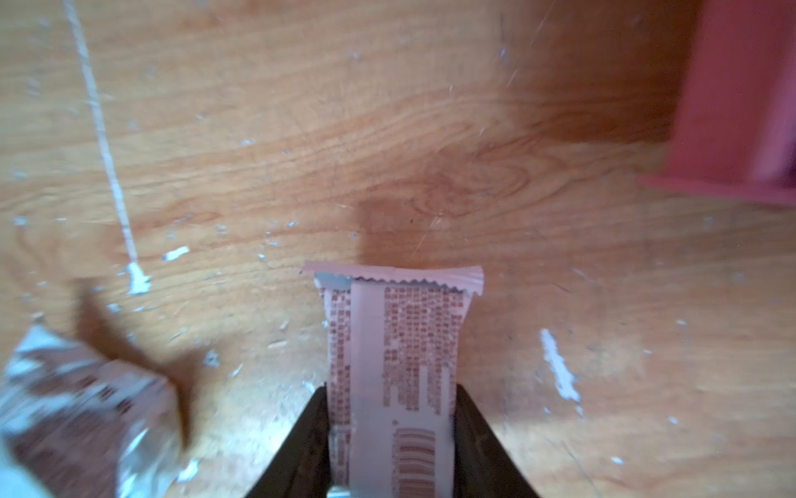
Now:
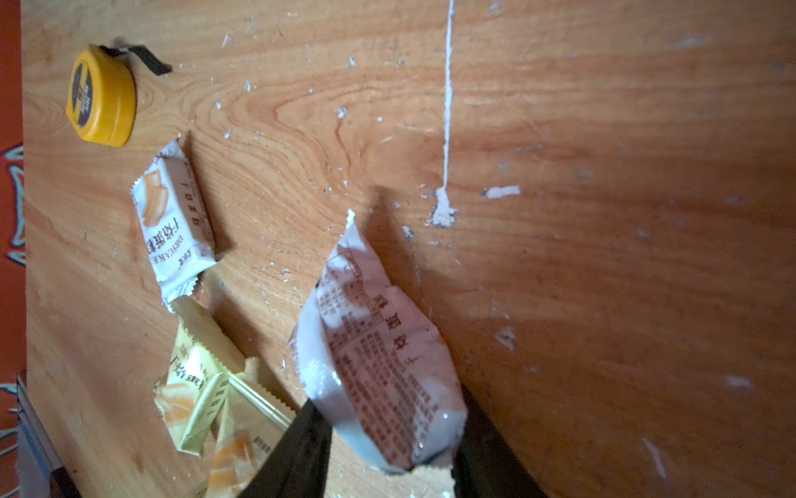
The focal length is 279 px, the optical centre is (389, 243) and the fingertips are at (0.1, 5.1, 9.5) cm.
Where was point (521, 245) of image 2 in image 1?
[200, 287]
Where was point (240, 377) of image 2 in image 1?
out of view
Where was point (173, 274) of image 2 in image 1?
out of view
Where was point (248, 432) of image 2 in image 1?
out of view
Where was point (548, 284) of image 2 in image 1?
[224, 308]
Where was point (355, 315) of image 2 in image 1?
[50, 406]
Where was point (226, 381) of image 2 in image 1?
out of view
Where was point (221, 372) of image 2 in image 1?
out of view
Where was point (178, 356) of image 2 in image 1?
out of view
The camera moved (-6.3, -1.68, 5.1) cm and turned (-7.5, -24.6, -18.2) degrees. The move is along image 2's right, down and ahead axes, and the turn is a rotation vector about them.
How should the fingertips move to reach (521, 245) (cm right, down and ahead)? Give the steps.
In image 1: (200, 287)
Lens distortion: small
Corrected for the turn = (200, 287) rotated by (7.5, 24.6, 18.2) degrees = (343, 212)
Shift in x = 343 - 521 = -178 px
Pixels from centre = 343 - 389 = -46 px
Depth = (focal length · move right - pixels from centre · move ahead) / shift = (279 · (-6.3) - (-46) · 5.1) / (-178) = (-1757.7 - (-234.6)) / (-178) = -1523.1 / (-178) = 8.6 cm
Right of the camera = (x - centre x) · depth / focal length = (521 - 389) · 8.6 / 279 = 4.1 cm
Down from the camera = (y - centre y) · depth / focal length = (245 - 243) · 8.6 / 279 = 0.1 cm
Offset = (right, down, depth) - fingertips = (4.1, 0.1, 8.6) - (0.1, 5.1, 9.5) = (4.0, -5.0, -0.9) cm
Between the fingers? no
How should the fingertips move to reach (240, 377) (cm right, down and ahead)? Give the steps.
In image 1: out of view, so can't triangulate
Depth ≈ 13.4 cm
Right of the camera ≈ -7.2 cm
Down from the camera ≈ 6.0 cm
Offset = (right, down, depth) - fingertips = (-7.2, 6.0, 13.4) - (0.1, 5.1, 9.5) = (-7.3, 0.9, 3.9) cm
Between the fingers? no
